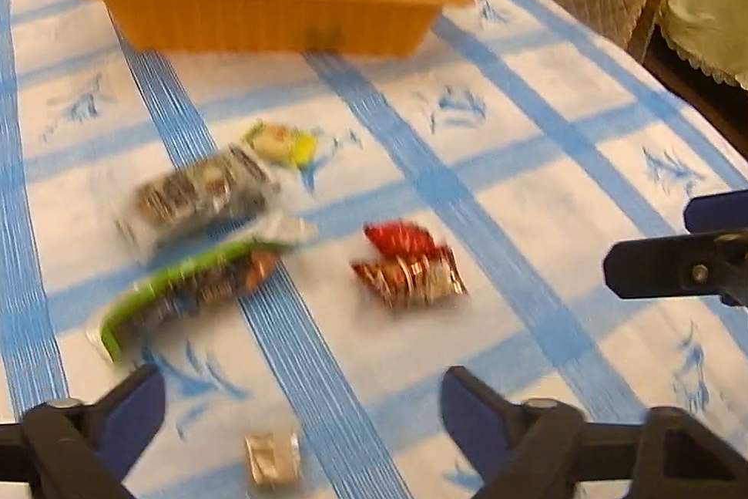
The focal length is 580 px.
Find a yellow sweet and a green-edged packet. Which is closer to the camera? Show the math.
Yellow sweet: at (283, 143), depth ≈ 32.8 cm
Green-edged packet: at (185, 291), depth ≈ 24.3 cm
Comparison: 24.3 < 32.8
Answer: green-edged packet
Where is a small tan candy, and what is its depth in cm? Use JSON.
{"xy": [273, 461], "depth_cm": 21.0}
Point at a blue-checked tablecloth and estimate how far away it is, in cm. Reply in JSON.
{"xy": [512, 117], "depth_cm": 37.1}
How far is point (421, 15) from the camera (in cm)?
37.0
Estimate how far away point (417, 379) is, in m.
0.246
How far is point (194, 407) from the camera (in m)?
0.235
